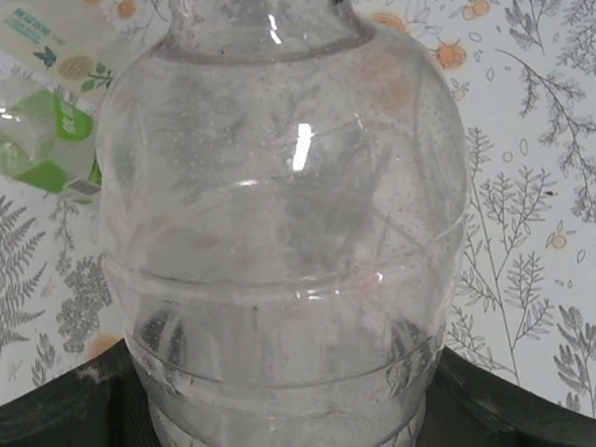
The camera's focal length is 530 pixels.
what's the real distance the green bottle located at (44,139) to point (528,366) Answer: About 34.3 cm.
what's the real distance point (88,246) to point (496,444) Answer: About 43.5 cm.
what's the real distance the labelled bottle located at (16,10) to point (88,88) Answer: About 9.7 cm.
